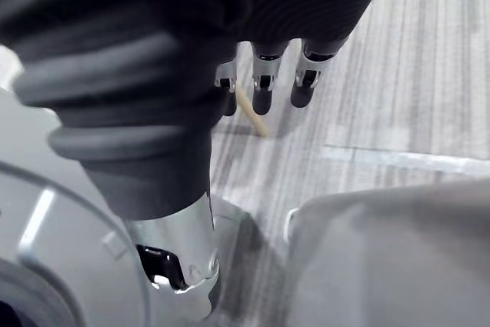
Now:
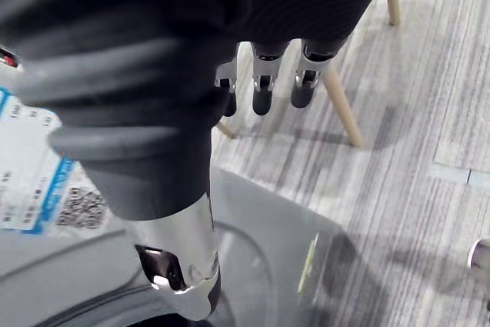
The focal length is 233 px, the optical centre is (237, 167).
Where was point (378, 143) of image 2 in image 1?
[280, 132]
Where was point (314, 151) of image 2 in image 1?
[227, 144]
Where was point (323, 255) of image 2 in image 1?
[227, 243]
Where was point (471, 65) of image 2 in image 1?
[351, 59]
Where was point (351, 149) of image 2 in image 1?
[258, 139]
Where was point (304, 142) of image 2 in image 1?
[218, 136]
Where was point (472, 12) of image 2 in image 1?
hidden
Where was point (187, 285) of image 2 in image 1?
on the gripper
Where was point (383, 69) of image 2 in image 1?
[283, 66]
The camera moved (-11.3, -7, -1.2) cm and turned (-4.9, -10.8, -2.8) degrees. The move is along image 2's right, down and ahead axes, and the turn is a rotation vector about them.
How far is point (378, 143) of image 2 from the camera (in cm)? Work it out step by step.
Same point in image 1: (280, 132)
Lens distortion: small
Corrected for the turn = (280, 132) rotated by (4.9, 10.8, 2.8) degrees = (331, 112)
Disparity in x = 331 − 378 = -47 px
Pixels from centre = 331 − 237 = 94 px
Depth = (focal length × move right − pixels from centre × move ahead) / disparity = (233 × (-11.3) − 94 × (-1.2)) / (-47) = (-2632.9 − (-112.8)) / (-47) = -2520.1 / (-47) = 53.6 cm
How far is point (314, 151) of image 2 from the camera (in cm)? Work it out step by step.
Same point in image 1: (227, 144)
Lens distortion: small
Corrected for the turn = (227, 144) rotated by (4.9, 10.8, 2.8) degrees = (273, 124)
Disparity in x = 273 − 314 = -41 px
Pixels from centre = 273 − 237 = 36 px
Depth = (focal length × move right − pixels from centre × move ahead) / disparity = (233 × (-11.3) − 36 × (-1.2)) / (-41) = (-2632.9 − (-43.2)) / (-41) = -2589.7 / (-41) = 63.2 cm
